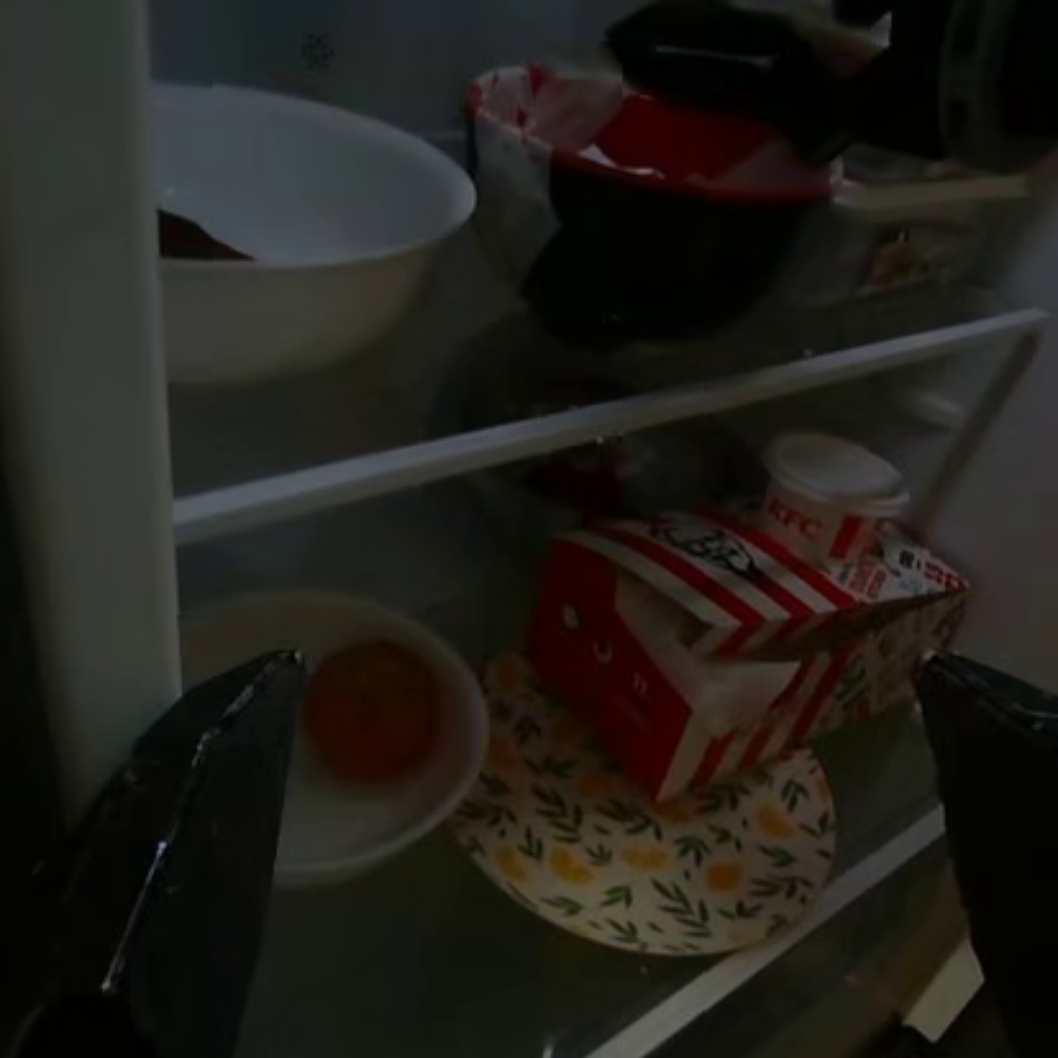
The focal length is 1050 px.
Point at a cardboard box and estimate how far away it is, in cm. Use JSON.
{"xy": [708, 651], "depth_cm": 34.9}
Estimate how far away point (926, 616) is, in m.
0.429
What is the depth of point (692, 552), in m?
0.384
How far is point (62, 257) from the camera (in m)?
0.074
